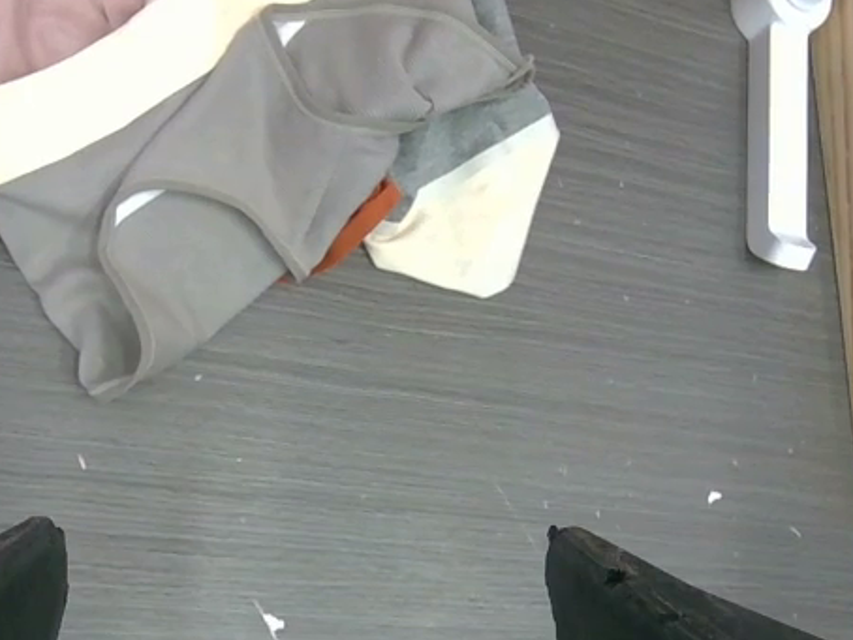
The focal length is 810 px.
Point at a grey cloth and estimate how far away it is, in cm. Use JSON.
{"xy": [265, 151], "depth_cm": 38.4}
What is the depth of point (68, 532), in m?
0.381
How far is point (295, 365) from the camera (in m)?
0.419
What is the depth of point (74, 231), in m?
0.374
